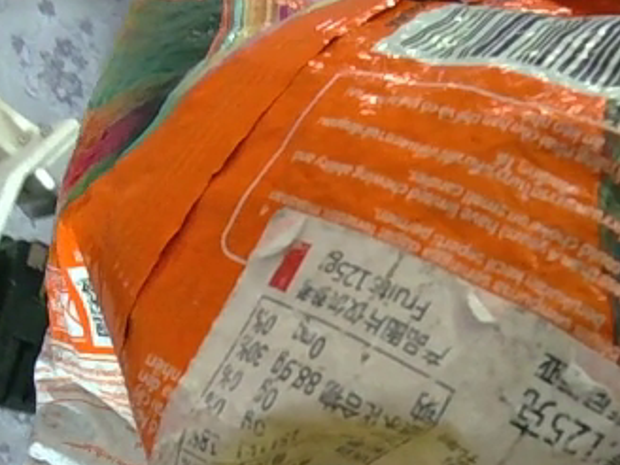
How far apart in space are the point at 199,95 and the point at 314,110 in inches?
0.65

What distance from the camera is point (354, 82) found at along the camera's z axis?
0.076 metres

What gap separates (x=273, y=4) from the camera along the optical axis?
0.103m

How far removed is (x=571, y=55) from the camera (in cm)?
7.2

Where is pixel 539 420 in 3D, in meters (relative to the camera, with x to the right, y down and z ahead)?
(0.020, 0.016, 0.062)

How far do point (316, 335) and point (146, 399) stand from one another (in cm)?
1.9

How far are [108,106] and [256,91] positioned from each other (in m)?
0.031

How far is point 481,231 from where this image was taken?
0.065m

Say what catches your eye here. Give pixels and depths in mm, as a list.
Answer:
- orange-white snack packet [445, 263]: 64 mm

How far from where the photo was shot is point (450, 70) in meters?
0.074

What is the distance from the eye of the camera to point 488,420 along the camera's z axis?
0.206 feet

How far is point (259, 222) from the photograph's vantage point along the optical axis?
0.070 meters

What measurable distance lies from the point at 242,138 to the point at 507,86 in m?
0.026

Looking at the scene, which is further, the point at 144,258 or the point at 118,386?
the point at 118,386

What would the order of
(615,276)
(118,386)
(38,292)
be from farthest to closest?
(38,292), (118,386), (615,276)

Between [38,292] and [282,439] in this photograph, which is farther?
[38,292]

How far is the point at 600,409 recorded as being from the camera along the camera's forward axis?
0.198 ft

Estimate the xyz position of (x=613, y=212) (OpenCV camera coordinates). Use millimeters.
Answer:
(26, -2, 64)
